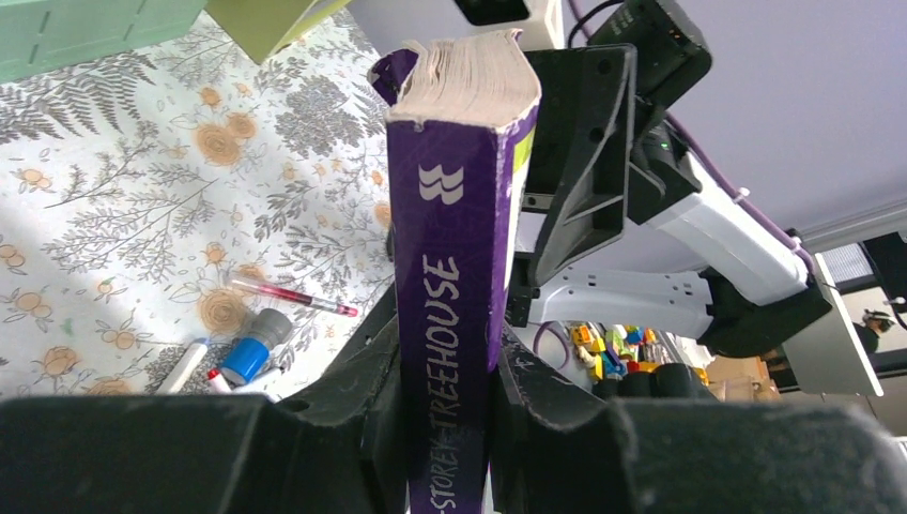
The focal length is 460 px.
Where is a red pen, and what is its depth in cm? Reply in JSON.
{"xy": [244, 283], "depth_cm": 42.3}
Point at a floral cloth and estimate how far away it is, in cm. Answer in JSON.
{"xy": [194, 170], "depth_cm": 42.7}
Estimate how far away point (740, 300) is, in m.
0.47
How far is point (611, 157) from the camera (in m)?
0.25
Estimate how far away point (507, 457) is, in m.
0.08
